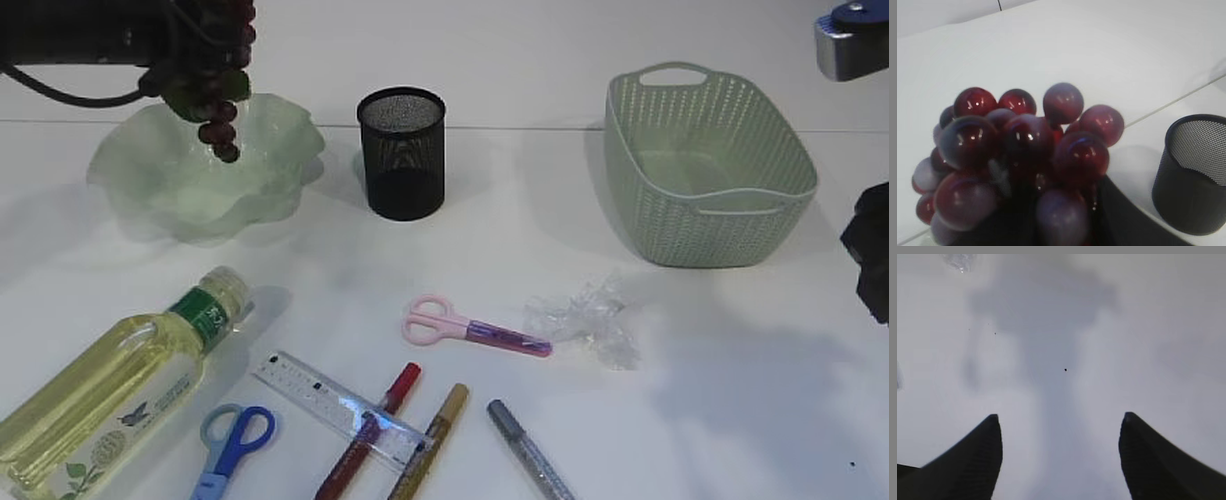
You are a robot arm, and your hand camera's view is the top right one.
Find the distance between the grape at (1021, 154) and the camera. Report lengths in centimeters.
Roughly 9.4 centimeters from the viewpoint.
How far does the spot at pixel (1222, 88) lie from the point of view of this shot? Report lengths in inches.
15.7 inches from the camera.
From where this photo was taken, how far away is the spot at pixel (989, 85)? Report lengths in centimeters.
Looks like 46.1 centimeters.
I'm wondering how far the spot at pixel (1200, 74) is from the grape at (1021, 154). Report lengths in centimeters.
Just about 41.9 centimeters.
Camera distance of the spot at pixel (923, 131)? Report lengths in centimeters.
39.9 centimeters from the camera.
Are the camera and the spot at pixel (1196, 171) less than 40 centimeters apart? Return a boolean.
True
